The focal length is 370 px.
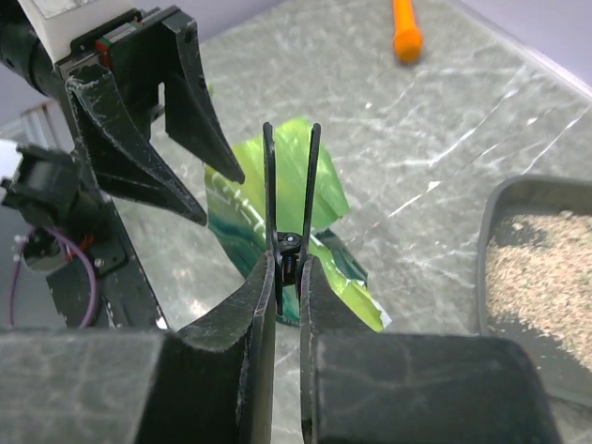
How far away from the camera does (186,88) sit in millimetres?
250

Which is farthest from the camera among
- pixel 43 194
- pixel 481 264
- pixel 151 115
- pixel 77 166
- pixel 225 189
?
pixel 77 166

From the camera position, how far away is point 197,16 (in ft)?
2.352

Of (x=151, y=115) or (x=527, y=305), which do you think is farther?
(x=527, y=305)

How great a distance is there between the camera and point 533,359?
420 millimetres

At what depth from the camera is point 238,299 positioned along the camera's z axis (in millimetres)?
97

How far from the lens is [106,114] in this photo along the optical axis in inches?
8.12

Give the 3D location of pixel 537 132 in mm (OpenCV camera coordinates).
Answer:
(369, -136, 550)

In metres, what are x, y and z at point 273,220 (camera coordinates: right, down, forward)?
(-0.009, -0.001, 0.155)

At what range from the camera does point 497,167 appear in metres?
0.533

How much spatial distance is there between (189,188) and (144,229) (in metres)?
0.092

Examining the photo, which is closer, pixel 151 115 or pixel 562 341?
pixel 151 115

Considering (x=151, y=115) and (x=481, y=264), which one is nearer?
(x=151, y=115)

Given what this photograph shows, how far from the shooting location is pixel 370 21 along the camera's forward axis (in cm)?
69.8

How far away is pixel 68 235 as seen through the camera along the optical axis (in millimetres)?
530

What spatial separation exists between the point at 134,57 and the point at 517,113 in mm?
572

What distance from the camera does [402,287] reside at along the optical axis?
477mm

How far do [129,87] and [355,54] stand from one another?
528 mm

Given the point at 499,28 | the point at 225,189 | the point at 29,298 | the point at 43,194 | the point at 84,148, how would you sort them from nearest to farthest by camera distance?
the point at 84,148, the point at 225,189, the point at 43,194, the point at 29,298, the point at 499,28

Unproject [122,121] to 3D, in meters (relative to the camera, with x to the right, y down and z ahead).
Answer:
(-0.101, -0.058, 0.215)

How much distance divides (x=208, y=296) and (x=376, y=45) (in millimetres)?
527

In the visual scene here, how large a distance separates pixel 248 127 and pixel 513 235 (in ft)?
1.425

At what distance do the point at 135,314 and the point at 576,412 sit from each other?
54.2 centimetres
